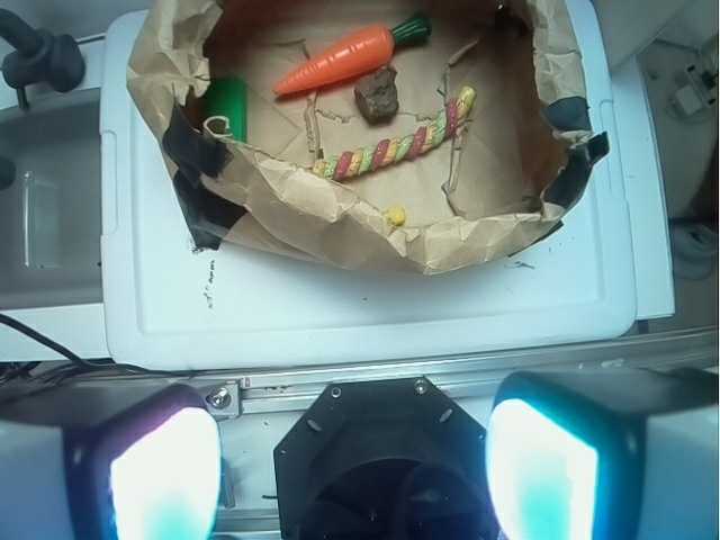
distance camera to the surface at (137, 167): 0.319 metres
lens-to-surface at (295, 298) distance: 0.315 metres
3D dist the surface at (53, 125) to the surface at (525, 350): 0.484 metres
the surface at (53, 125) camera distance: 0.332 metres
more remote of the surface at (438, 245) and the surface at (525, 350): the surface at (525, 350)
the surface at (467, 24) depth estimate: 0.282 metres
